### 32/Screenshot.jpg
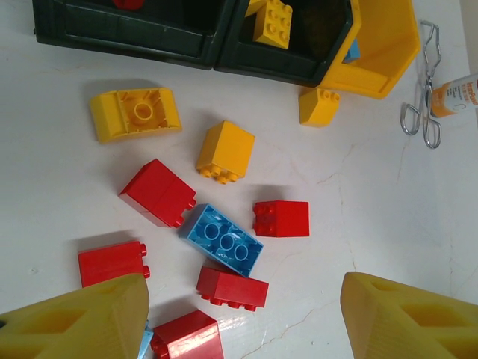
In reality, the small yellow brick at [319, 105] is 4 cm wide.
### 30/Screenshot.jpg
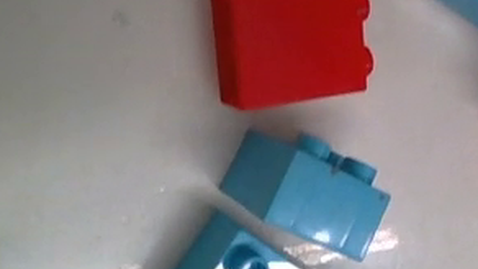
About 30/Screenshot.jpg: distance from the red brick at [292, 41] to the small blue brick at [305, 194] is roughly 4 cm
